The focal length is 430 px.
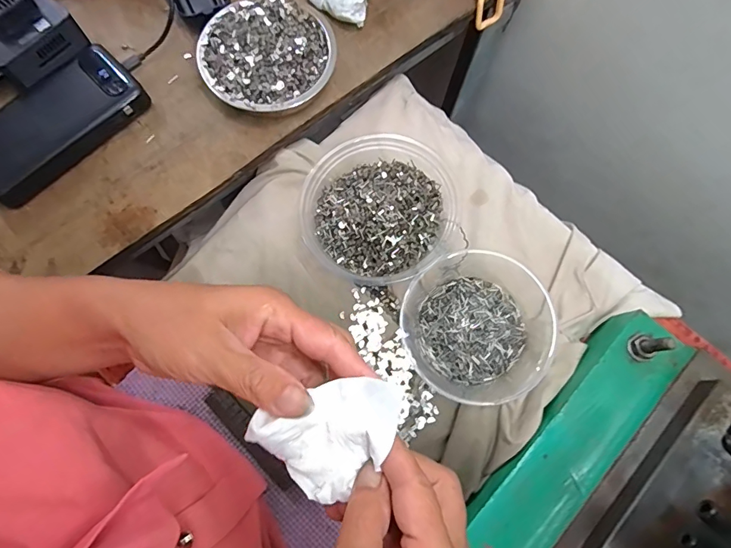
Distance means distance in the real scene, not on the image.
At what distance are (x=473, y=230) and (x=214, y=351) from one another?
0.292 metres

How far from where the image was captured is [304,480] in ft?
0.711

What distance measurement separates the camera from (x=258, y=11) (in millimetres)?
392

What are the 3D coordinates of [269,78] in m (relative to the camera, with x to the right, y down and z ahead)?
(-0.086, -0.175, 0.384)

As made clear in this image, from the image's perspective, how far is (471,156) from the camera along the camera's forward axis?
0.439 m

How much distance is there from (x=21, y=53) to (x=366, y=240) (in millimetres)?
335

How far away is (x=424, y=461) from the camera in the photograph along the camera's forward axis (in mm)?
219

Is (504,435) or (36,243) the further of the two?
(36,243)

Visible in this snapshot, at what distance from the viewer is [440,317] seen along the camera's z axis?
0.371 m

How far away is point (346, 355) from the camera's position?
21.3 centimetres

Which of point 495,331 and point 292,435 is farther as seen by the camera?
point 495,331

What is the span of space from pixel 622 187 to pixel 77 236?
644 mm

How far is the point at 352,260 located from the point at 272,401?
0.630 feet

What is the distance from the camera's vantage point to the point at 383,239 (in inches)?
14.39

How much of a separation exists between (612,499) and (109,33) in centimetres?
59.4

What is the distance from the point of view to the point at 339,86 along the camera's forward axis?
412 millimetres

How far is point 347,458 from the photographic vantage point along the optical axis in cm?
21.3

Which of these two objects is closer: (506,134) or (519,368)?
(519,368)

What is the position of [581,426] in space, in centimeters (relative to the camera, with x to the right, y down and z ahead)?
(16.1, 11.3, 32.1)

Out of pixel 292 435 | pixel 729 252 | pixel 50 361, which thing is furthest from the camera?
pixel 729 252

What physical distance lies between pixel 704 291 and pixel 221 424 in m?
0.604

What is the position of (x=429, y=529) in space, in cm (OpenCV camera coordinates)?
(2.7, 10.8, 18.2)

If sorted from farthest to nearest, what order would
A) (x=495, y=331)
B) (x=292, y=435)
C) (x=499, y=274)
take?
(x=499, y=274) → (x=495, y=331) → (x=292, y=435)
